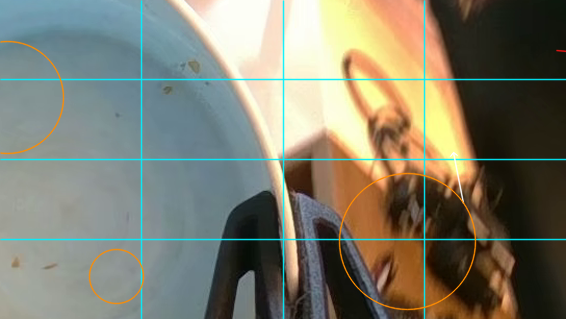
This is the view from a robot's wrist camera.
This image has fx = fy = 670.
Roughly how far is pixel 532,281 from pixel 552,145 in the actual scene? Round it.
21cm.
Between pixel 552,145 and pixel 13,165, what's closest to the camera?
Pixel 13,165.
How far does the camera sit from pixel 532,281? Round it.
88cm.
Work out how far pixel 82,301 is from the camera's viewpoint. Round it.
18cm.
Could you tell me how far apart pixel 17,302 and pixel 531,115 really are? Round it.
96cm.
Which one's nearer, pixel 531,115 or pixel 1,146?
Pixel 1,146.
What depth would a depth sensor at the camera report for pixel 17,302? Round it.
18cm.
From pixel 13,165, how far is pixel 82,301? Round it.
4cm.
